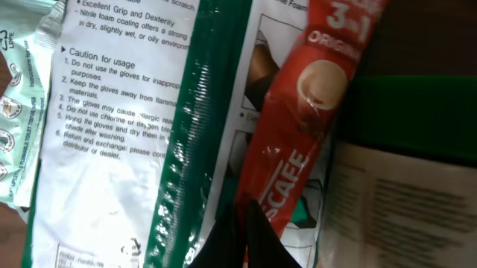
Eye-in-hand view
Input: In which direction and by how much should the end effector translate sideways to align with the pale mint wipes pack seen at column 24, row 99? In m, please.
Output: left: 0.11 m
Input: how far do I still have to push forward to be even with the pale mint wipes pack seen at column 24, row 99
In m, please.
Output: 0.04 m
Input: Where do I need to move, side to side and up and down, to be pointing at the green lid seen at column 408, row 115? In m, please.
Output: right: 0.05 m and up: 0.04 m
Input: Please report the up or down distance, in the wrist camera image, between the gripper's pointing line and the pale mint wipes pack seen at column 24, row 99. In m, please.
Output: up: 0.04 m
Input: Estimate depth: the green lid seen at column 408, row 115. In m, please.
Output: 0.08 m
